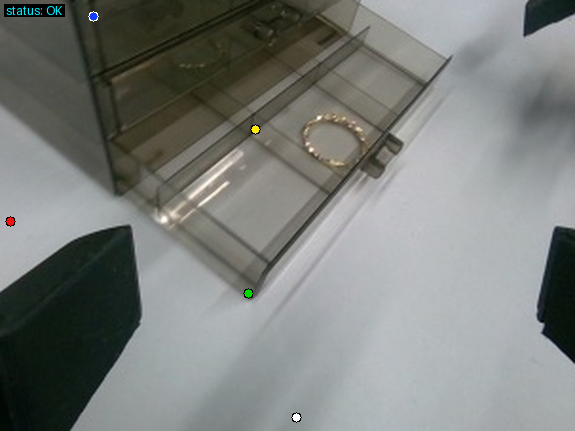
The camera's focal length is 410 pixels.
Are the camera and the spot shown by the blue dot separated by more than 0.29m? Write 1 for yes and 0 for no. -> 0
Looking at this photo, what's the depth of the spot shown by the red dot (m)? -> About 0.193m
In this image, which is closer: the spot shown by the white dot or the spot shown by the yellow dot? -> The spot shown by the white dot
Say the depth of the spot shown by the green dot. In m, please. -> About 0.197m
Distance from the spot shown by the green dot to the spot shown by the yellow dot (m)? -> About 0.106m
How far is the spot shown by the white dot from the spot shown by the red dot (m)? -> About 0.156m
